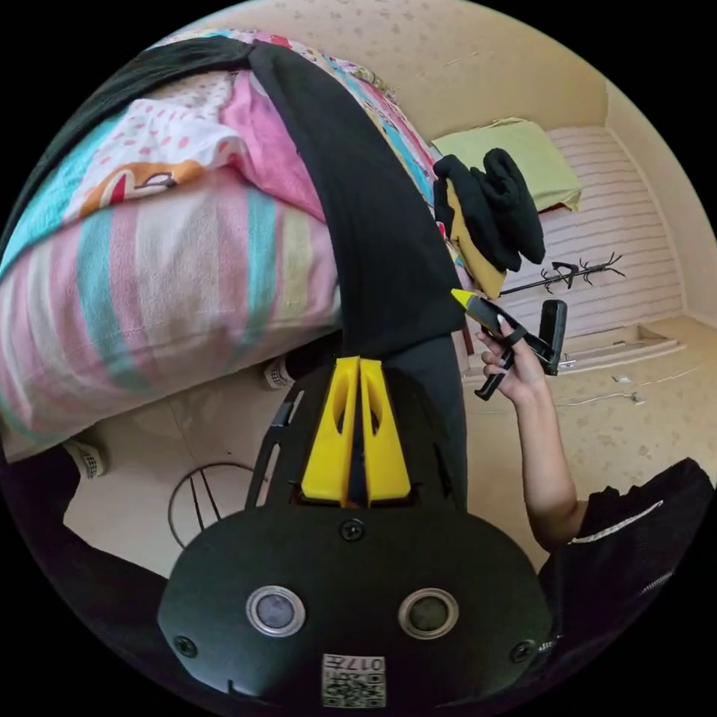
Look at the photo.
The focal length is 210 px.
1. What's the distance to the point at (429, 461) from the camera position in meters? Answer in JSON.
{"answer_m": 0.068}
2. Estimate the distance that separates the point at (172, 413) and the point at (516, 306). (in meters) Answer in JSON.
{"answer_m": 2.819}
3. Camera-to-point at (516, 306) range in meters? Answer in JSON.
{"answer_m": 1.908}
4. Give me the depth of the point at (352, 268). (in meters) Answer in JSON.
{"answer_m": 0.195}
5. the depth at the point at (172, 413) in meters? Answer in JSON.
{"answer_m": 0.561}
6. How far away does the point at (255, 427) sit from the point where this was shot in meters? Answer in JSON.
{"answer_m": 0.776}
